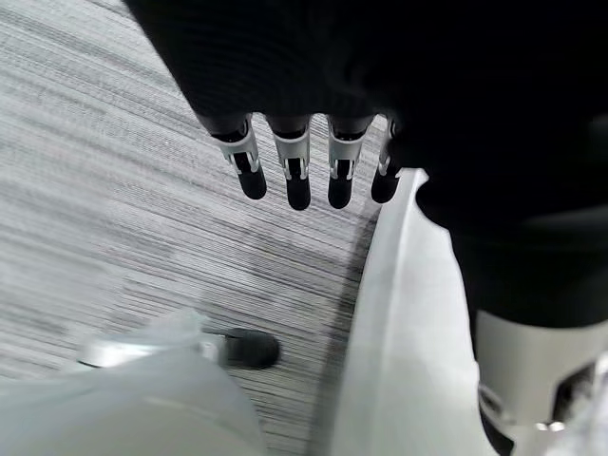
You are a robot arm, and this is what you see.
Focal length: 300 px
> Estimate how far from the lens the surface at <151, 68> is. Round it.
59cm.
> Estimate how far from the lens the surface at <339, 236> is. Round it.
63cm.
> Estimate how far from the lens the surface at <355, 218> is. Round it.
64cm.
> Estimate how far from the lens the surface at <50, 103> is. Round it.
53cm.
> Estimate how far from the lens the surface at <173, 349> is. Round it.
26cm.
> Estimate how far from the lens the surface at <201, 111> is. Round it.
8cm.
